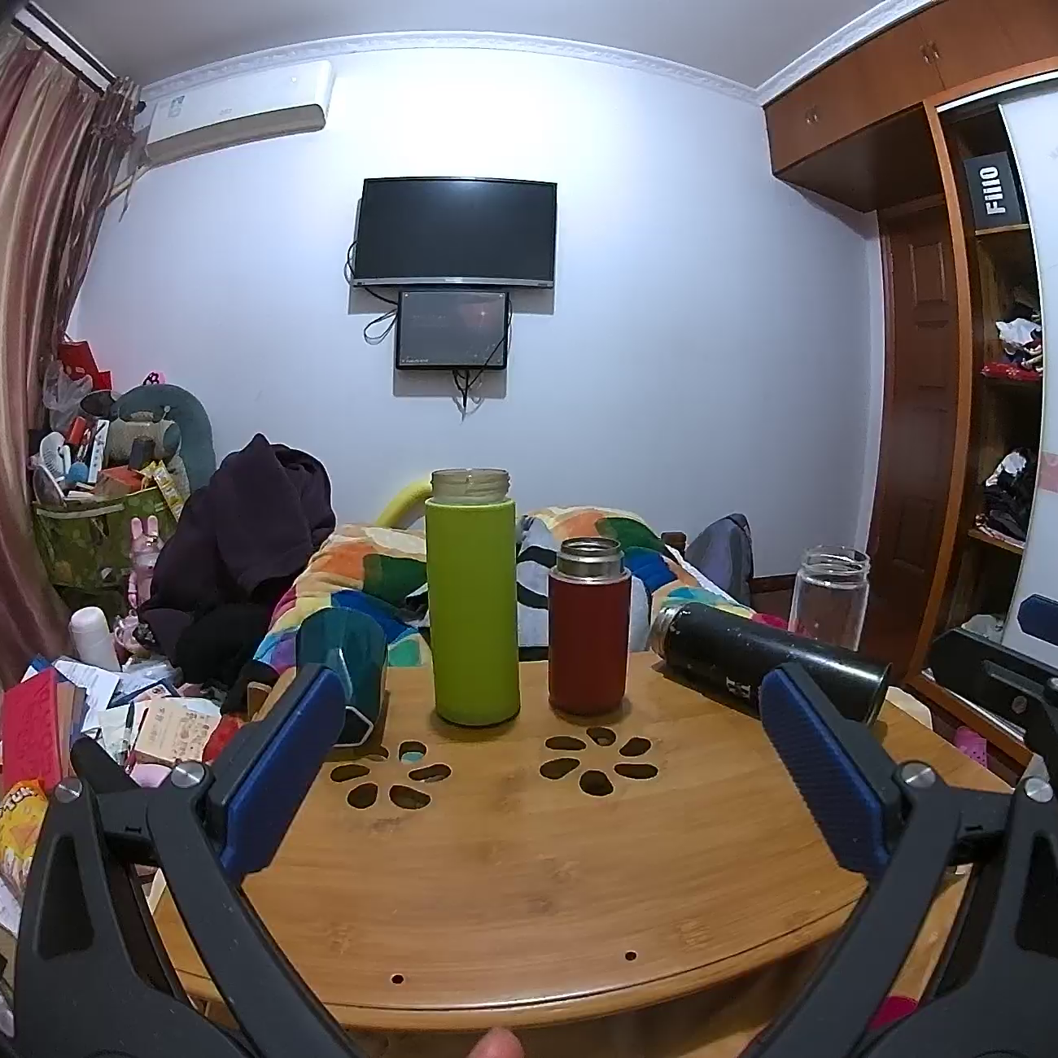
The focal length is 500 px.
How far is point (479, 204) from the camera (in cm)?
158.5
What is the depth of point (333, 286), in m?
1.61
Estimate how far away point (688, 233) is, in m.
1.84
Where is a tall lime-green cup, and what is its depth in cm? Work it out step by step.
Pixel: (469, 509)
Edge pixels: (429, 598), (516, 597)
Span in the image = √((516 − 429)² + (598 − 597)²) = 87 px
True span ≈ 6.1 cm
Depth = focal length × true span / span in the image = 500 × 6.1 / 87 = 35.1 cm
